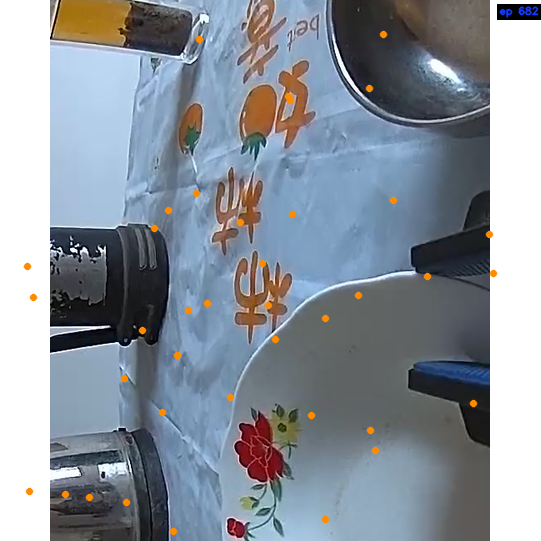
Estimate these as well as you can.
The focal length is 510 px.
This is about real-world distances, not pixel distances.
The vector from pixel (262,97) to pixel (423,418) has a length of 27.7 centimeters.
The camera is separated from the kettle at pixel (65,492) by 51.1 centimeters.
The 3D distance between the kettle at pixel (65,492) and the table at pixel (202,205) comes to 35.8 centimeters.
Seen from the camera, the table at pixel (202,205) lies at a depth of 45.1 centimeters.
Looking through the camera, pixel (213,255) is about 42.2 centimeters away.
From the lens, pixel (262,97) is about 36.3 centimeters away.
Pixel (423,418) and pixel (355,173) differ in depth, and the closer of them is pixel (423,418).
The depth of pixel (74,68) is 165.7 centimeters.
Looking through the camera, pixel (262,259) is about 34.9 centimeters away.
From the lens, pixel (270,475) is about 18.7 centimeters away.
